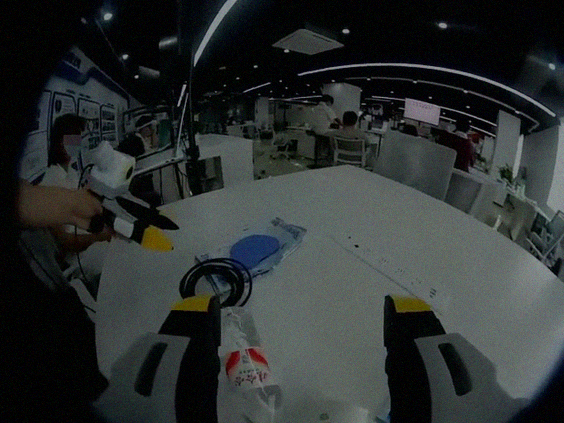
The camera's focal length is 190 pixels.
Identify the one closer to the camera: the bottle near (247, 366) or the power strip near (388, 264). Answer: bottle
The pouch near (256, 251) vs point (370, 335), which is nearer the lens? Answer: point (370, 335)
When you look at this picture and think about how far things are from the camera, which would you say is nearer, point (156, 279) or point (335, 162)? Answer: point (156, 279)
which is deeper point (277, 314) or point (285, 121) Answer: point (285, 121)
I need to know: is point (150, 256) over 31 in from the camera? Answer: no
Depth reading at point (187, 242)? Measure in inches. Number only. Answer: 15.3
